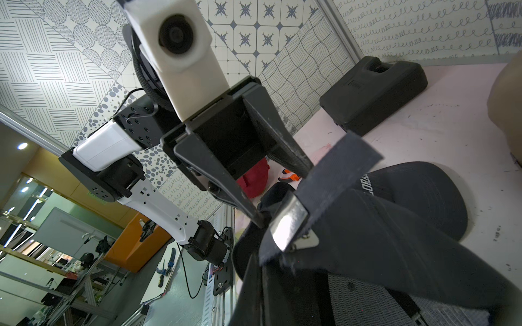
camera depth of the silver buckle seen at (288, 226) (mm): 80
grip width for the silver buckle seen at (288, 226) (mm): 12
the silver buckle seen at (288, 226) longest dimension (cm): 2.1
